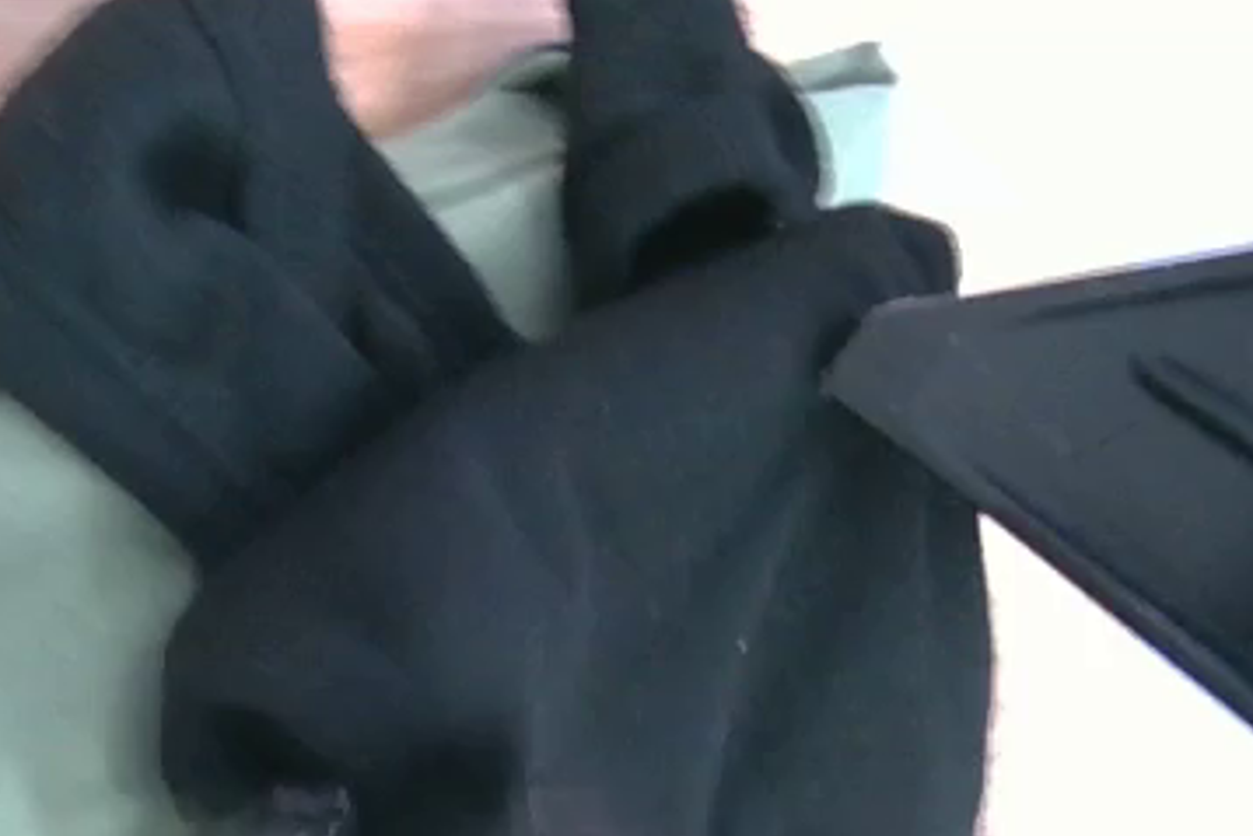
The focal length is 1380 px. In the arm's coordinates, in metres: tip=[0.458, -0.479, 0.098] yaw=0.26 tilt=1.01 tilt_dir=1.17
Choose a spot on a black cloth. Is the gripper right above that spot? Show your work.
Black cloth: at (575, 652)
Where the gripper would land: (422, 782)
Error right in the picture: about 0.024 m
Error up in the picture: about 0.011 m
Picture right, in the arm's axes = (cos(yaw), sin(yaw)) = (cos(0.26), sin(0.26)) = (0.966, 0.257)
Picture up, in the arm's axes = (-sin(yaw), cos(yaw)) = (-0.257, 0.966)
Move = error right * picture right + error up * picture up = 0.024 * (0.966, 0.257) + 0.011 * (-0.257, 0.966) = (0.020, 0.017) m
Target = tip + move = (0.458, -0.479) + (0.020, 0.017) = (0.478, -0.462) m
Distance to move = sqrt(0.020^2 + 0.017^2) = 0.026 m
Lined up (within 0.02 m)? 0.026 >= 0.02, so no
